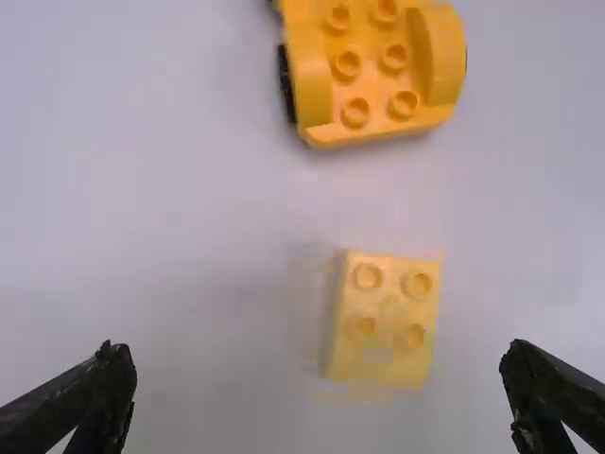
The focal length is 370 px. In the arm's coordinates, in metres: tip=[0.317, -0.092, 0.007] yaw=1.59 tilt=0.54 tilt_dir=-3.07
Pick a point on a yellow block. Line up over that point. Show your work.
Yellow block: pixel (383, 317)
Going straight down, the gripper lands at: (315, 331)
Error right in the picture ≈ 0.022 m
Error up in the picture ≈ 0.009 m
Picture right, in the arm's axes = (cos(yaw), sin(yaw)) = (cos(1.59), sin(1.59)) = (-0.019, 1.000)
Picture up, in the arm's axes = (-sin(yaw), cos(yaw)) = (-1.000, -0.019)
Move = error right × picture right + error up × picture up = 0.022 × (-0.019, 1.000) + 0.009 × (-1.000, -0.019) = (-0.009, 0.022) m
Goal = tip + move = (0.317, -0.092) + (-0.009, 0.022) = (0.308, -0.070) m
Distance to move = √((-0.009)² + 0.022²) = 0.024 m
Already lined up (within 0.02 m)? 0.024 ≥ 0.02, so no
